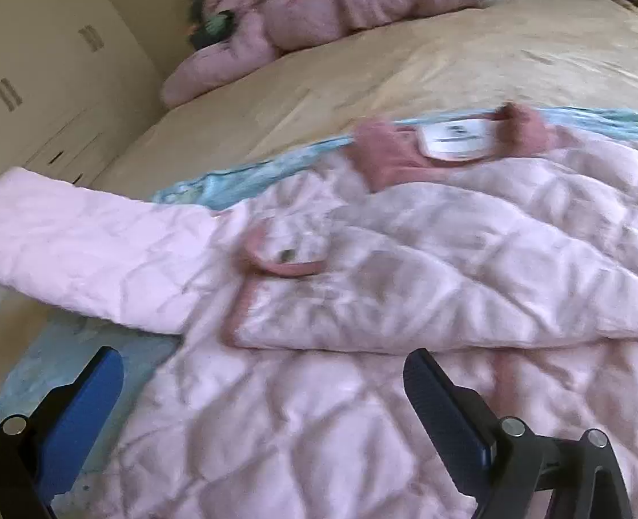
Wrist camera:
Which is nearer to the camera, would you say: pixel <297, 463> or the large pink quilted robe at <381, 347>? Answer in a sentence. Pixel <297, 463> is in front.
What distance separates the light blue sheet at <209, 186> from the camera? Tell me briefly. 58 centimeters, roughly.
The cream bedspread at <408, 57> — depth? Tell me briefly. About 68 centimeters.
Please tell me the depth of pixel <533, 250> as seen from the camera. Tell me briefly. 20 centimeters from the camera.
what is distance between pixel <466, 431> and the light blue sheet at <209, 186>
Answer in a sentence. The distance is about 58 centimeters.
